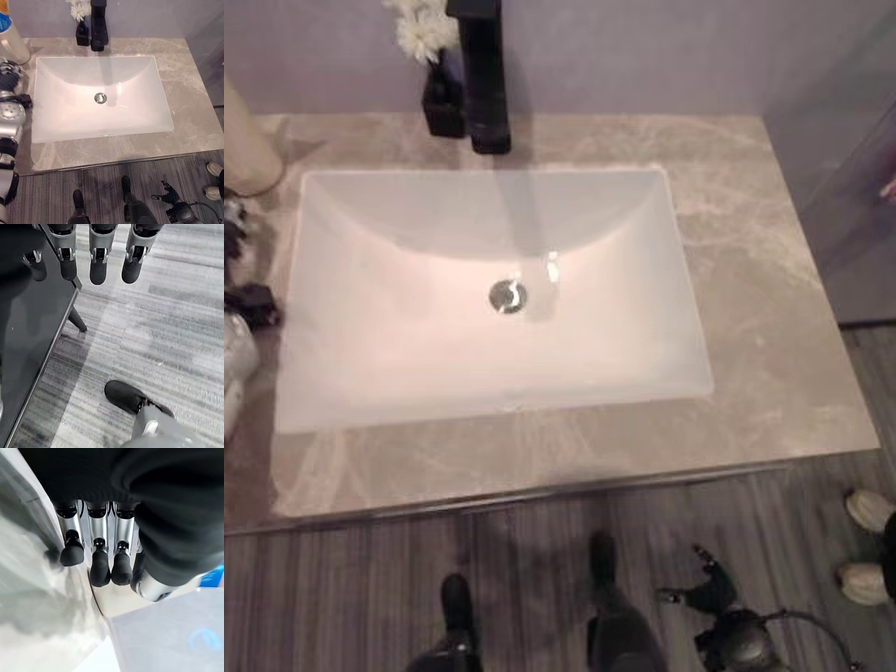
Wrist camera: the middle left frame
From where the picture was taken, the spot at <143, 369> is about 23.4 in away.
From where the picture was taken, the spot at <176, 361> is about 23.3 in away.
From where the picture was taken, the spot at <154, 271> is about 26.8 in away.
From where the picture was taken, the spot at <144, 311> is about 25.3 in away.
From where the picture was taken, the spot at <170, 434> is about 12.4 in away.
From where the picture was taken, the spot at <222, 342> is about 23.3 in away.
